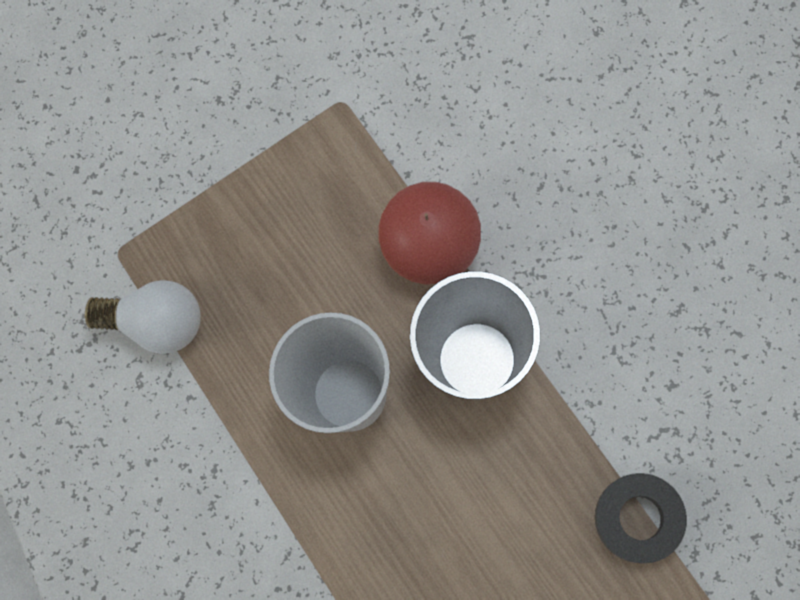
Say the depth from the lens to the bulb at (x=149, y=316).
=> about 82.7cm
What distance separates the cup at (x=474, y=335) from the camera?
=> about 85.5cm
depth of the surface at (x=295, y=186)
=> about 90.1cm
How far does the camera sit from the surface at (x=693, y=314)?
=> about 85.1cm
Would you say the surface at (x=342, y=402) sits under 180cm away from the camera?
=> yes
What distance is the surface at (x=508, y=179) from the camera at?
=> about 88.9cm
